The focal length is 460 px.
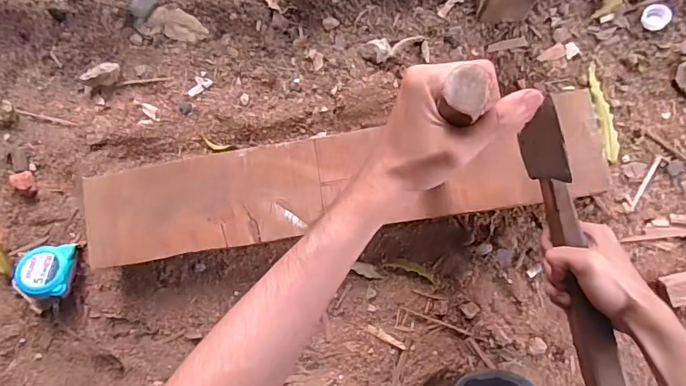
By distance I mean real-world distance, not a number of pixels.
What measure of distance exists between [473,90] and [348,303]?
0.354m

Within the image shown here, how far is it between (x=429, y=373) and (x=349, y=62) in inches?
15.95

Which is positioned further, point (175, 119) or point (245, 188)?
point (175, 119)

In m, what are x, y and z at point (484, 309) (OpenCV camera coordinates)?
(0.174, 0.143, 0.562)

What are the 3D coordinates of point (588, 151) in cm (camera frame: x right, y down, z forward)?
(27.0, -4.5, 50.3)

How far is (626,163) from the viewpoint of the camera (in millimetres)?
556

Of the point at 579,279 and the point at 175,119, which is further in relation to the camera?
the point at 175,119

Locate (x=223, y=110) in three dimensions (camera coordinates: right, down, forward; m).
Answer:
(-0.160, -0.110, 0.614)

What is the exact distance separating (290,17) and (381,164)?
391 millimetres

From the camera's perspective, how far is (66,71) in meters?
0.649

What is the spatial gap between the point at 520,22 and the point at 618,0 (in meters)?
0.129

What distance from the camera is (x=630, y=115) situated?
561 millimetres

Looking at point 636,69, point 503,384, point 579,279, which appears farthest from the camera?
point 636,69

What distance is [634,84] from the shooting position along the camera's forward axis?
564mm

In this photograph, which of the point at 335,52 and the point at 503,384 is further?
the point at 335,52

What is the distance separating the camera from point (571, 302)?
44.7 centimetres

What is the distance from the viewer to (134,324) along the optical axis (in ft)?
1.934

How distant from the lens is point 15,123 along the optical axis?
63.6 centimetres

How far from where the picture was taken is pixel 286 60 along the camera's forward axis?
632mm

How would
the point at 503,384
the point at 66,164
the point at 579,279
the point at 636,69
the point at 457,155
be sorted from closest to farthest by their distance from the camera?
the point at 457,155 → the point at 579,279 → the point at 503,384 → the point at 636,69 → the point at 66,164

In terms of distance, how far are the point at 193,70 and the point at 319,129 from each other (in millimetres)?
201

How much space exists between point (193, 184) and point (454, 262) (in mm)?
332

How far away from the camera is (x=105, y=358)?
1.921 feet
